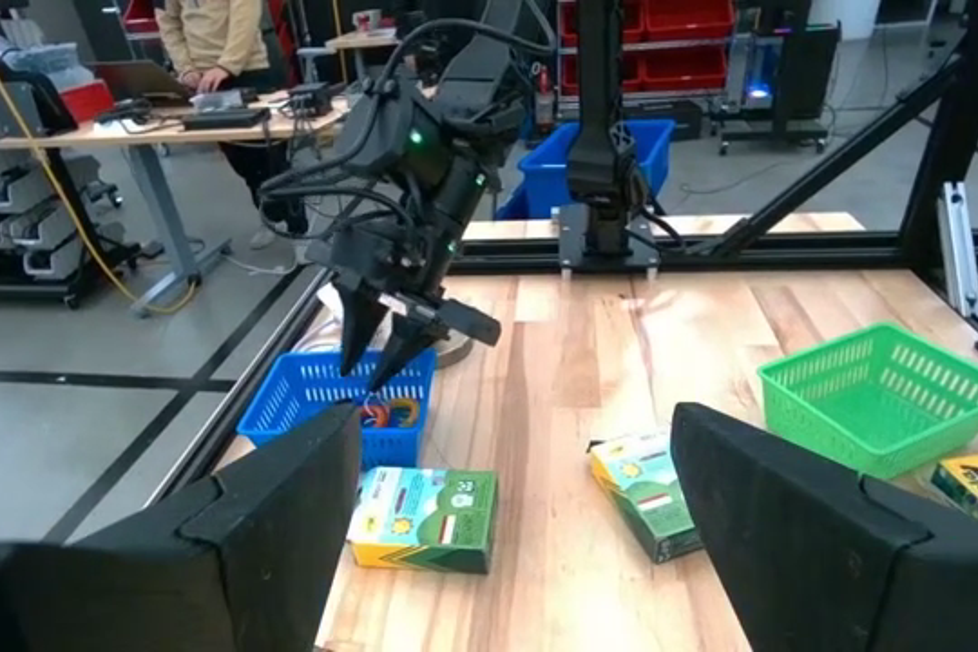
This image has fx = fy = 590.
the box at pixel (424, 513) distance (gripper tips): 13.1 in
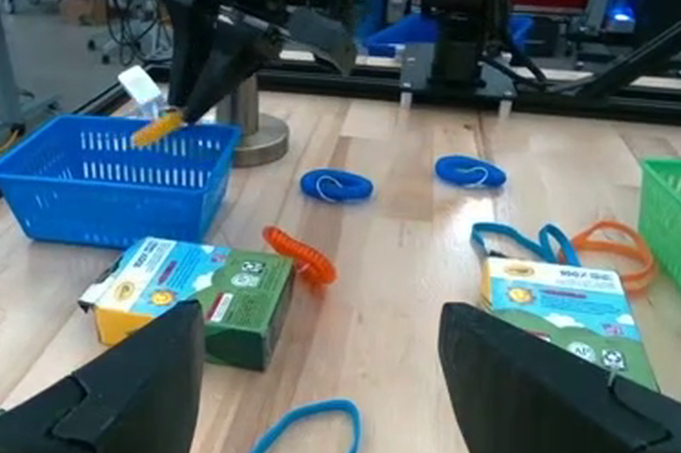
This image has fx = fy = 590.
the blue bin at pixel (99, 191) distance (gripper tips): 11.6 in
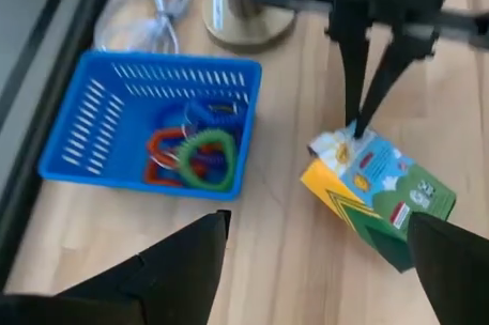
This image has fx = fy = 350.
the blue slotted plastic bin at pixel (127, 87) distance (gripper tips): 11.1 in
